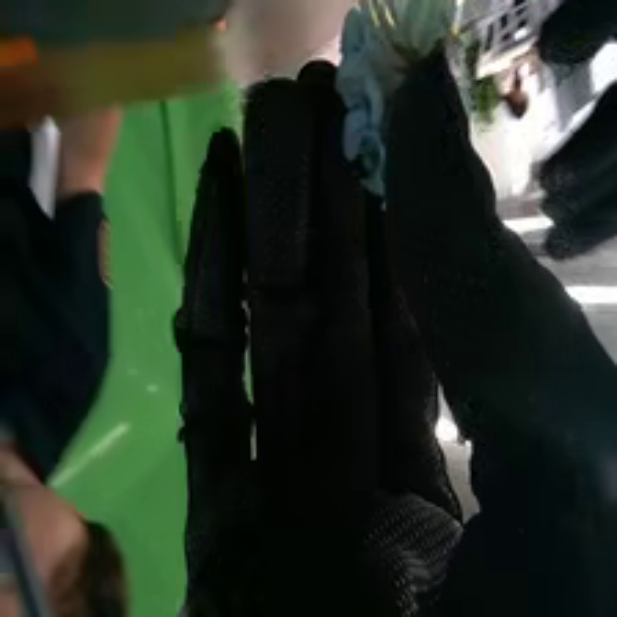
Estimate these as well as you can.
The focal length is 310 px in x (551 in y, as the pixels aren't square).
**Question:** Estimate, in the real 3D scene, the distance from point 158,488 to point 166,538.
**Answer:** ~0.13 meters

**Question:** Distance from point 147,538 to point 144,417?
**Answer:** Around 0.28 meters, point to point.

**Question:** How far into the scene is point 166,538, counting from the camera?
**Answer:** Approximately 1.30 meters.

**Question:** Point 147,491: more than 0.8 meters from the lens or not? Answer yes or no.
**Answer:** yes

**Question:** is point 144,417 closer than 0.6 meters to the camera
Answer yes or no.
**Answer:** no

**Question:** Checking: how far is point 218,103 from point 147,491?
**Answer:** Approximately 0.95 meters.

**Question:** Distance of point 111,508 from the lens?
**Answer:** Roughly 1.18 meters.

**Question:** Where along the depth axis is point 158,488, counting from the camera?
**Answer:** Approximately 1.28 meters.

